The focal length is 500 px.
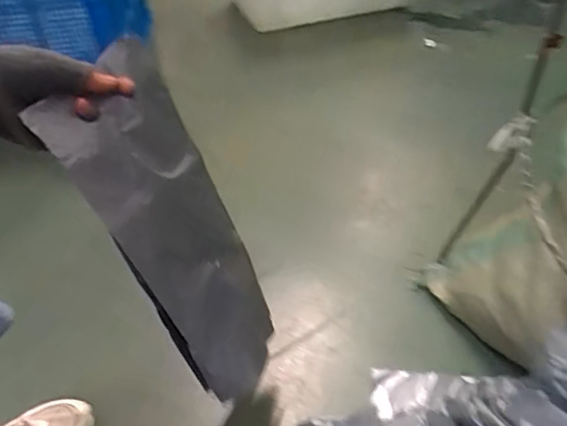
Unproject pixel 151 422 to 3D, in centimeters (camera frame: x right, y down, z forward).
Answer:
(-19.0, 30.2, 72.0)

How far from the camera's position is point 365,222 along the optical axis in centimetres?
111.3

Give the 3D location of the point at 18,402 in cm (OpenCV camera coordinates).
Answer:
(-37.7, 26.9, 71.2)

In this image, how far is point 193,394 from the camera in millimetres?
716

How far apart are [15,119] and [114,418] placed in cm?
48.7

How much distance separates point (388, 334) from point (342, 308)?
101 mm

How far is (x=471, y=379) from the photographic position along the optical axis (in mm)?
774

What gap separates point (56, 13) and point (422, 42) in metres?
1.104

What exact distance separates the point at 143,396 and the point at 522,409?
50.3cm

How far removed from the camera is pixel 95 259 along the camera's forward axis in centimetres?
68.9

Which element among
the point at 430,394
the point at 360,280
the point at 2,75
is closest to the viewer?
the point at 2,75

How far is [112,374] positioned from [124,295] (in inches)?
4.83

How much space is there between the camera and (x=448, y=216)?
146.3cm

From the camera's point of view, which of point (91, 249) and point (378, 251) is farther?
point (378, 251)

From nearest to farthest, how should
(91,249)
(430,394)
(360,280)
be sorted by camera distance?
(91,249)
(430,394)
(360,280)

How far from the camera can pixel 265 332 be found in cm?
67.5

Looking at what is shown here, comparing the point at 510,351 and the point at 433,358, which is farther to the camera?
the point at 433,358

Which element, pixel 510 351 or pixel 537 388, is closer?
pixel 537 388

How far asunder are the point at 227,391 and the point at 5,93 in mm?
417

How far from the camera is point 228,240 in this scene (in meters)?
0.615

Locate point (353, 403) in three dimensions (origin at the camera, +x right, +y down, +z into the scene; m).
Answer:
(0.101, 0.277, 0.728)

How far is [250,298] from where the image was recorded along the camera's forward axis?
2.063ft

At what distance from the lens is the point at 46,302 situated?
2.336ft
